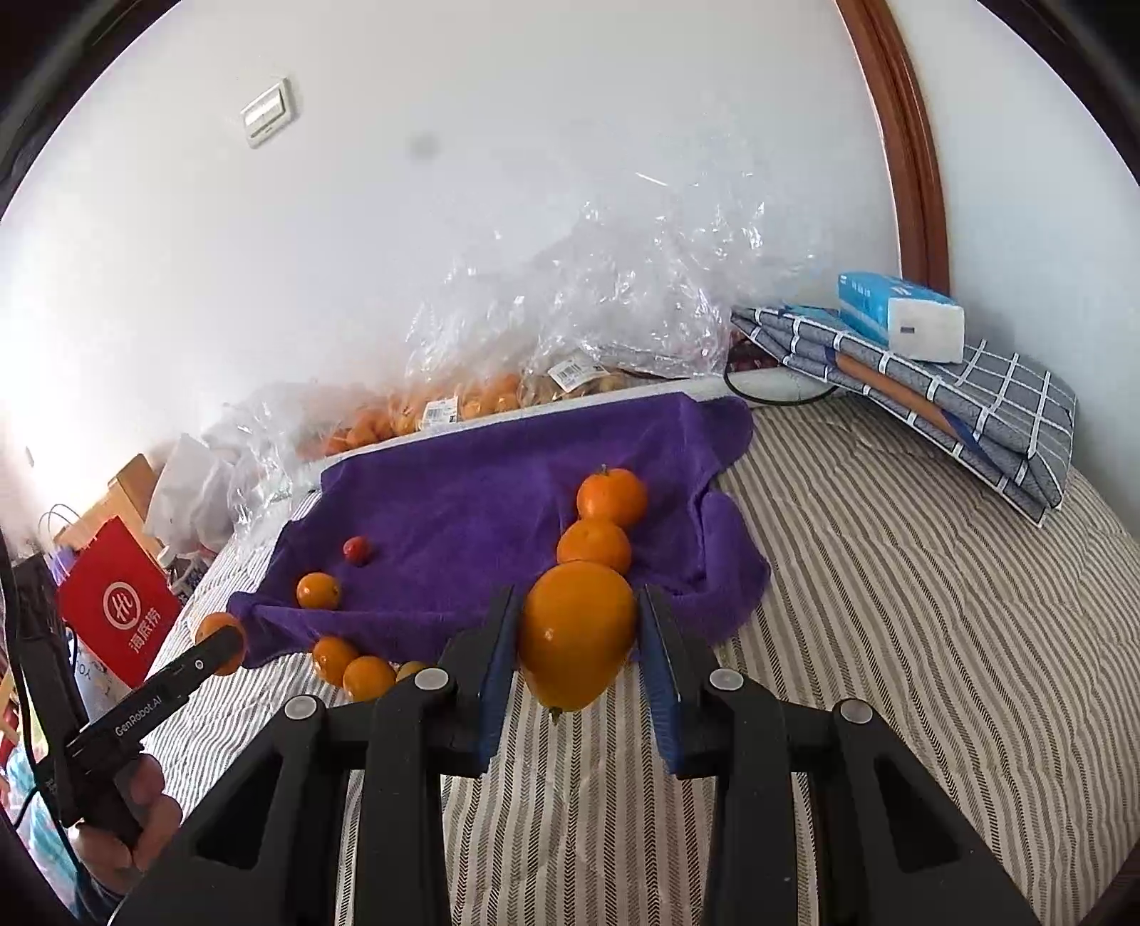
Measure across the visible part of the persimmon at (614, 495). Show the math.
Actual size ≈ 4.2 cm
Edge pixels: (579, 487), (647, 504)
Size in pixels = √((647 − 579)² + (504 − 487)²) = 70 px
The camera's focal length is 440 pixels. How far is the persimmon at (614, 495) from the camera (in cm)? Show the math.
Distance from the camera = focal length × actual size ÷ size in pixels = 440 × 4.2 ÷ 70 = 26.4 cm
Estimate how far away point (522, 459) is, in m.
0.37
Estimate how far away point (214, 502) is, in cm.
51.1
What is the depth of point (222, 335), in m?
0.51
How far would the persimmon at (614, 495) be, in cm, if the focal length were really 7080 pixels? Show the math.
Distance from the camera = focal length × actual size ÷ size in pixels = 7080 × 4.2 ÷ 70 = 424.8 cm
